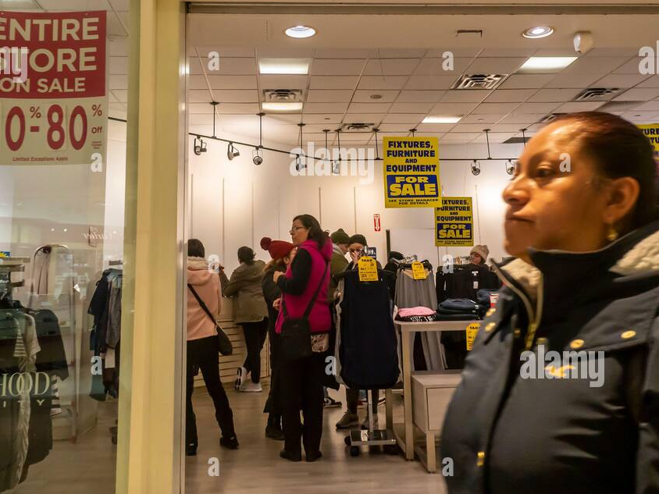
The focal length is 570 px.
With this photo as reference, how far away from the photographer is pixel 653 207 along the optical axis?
4.82ft

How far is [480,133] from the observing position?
10.0 m

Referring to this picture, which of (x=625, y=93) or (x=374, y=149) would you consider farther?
(x=374, y=149)

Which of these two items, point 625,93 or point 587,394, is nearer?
point 587,394

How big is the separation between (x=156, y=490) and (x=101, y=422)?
0.36 metres

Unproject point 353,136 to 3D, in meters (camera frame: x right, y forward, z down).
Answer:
(0.43, 10.08, -1.99)

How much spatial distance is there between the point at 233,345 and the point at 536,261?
5971 mm

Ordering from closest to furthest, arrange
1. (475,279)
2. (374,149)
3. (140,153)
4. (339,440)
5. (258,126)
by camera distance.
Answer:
(140,153), (339,440), (475,279), (258,126), (374,149)

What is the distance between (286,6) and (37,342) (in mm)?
1980

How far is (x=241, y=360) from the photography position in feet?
23.4

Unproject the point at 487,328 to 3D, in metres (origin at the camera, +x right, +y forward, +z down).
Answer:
(0.41, 1.51, 0.21)

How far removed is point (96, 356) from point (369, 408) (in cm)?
246

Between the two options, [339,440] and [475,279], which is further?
[475,279]

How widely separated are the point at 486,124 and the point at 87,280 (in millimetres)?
8074

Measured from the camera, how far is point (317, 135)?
9917 mm

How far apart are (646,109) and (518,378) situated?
853 cm

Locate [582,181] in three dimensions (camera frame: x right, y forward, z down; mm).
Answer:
(688, 1543, -180)

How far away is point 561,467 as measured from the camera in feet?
4.12

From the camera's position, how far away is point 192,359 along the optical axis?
4216 millimetres

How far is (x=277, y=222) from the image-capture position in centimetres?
989

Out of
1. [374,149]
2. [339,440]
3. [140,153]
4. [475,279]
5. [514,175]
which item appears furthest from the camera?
[374,149]

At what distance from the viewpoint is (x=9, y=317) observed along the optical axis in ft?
8.93

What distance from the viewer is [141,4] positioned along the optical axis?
244 cm
